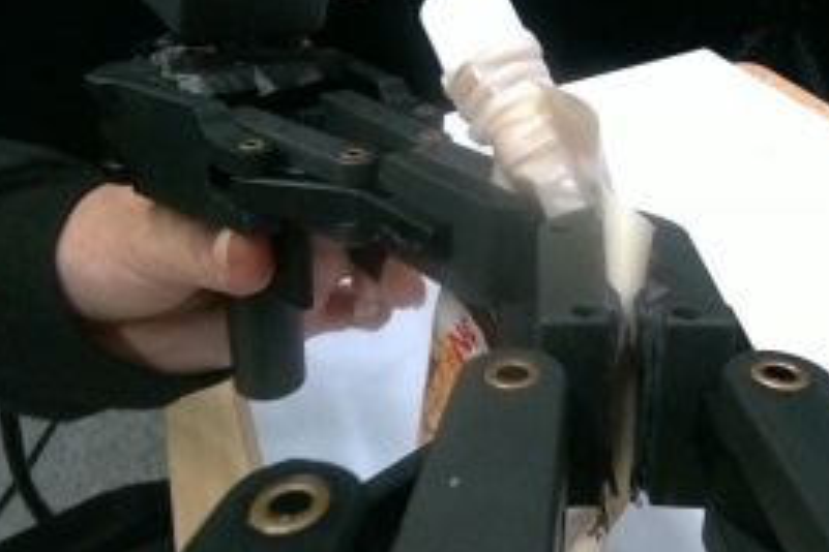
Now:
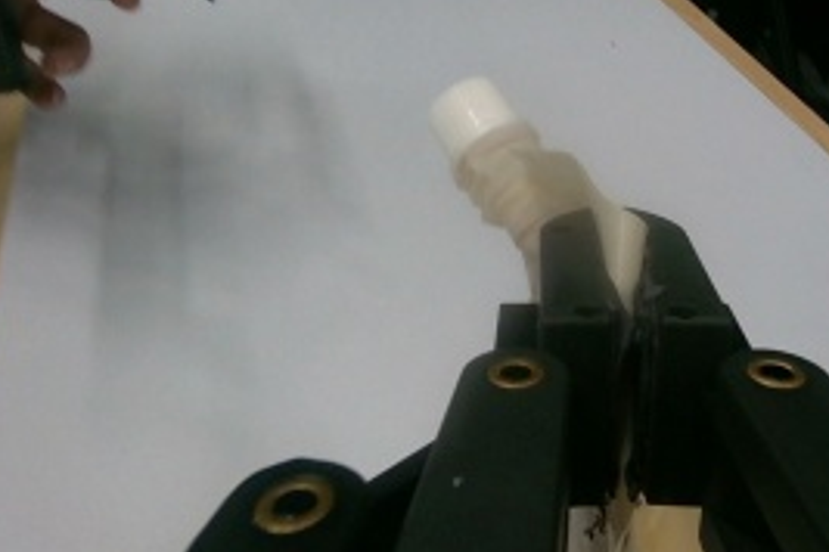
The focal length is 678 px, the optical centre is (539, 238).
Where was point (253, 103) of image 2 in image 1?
hidden
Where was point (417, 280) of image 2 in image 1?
hidden
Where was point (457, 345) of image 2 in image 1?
hidden
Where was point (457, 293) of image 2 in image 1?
hidden
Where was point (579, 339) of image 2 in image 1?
on the gripper
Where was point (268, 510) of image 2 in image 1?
on the gripper
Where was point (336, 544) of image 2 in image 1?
on the gripper
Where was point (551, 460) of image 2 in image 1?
on the gripper
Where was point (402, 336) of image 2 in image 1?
hidden
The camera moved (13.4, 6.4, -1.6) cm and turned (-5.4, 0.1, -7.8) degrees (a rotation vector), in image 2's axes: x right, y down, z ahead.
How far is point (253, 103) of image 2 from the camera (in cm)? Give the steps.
In image 1: hidden, so can't triangulate
Depth: about 45.8 cm
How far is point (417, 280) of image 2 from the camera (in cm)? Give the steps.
In image 1: hidden, so can't triangulate
Depth: about 36.0 cm
